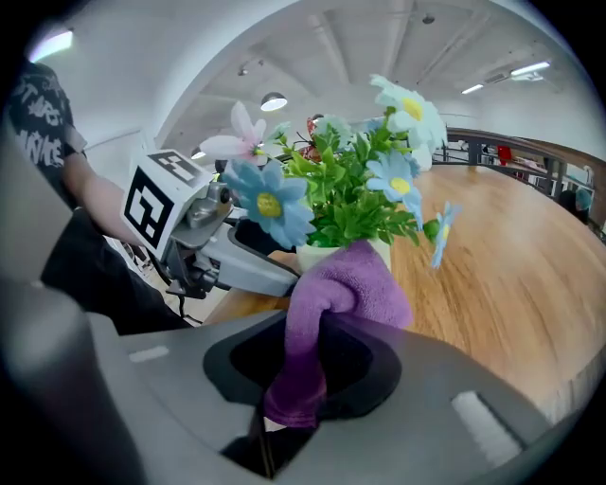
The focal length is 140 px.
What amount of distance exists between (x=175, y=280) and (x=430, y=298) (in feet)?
0.886

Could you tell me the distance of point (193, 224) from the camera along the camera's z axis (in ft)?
0.356

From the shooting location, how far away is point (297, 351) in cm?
8.3

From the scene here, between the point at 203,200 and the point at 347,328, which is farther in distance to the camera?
the point at 203,200

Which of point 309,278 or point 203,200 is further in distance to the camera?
point 203,200

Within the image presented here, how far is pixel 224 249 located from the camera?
0.382ft

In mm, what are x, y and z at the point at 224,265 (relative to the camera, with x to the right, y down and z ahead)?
(-71, 23, 115)

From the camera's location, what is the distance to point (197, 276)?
119 mm

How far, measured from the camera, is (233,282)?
0.121 m

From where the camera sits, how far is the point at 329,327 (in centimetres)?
8.2

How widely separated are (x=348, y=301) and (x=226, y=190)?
164 mm

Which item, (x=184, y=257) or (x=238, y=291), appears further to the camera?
(x=238, y=291)

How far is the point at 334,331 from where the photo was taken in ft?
0.257

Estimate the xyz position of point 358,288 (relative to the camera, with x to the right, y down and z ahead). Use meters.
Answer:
(0.038, 0.035, 0.095)

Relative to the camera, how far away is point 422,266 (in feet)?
0.518

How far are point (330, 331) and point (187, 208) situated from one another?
0.491 feet
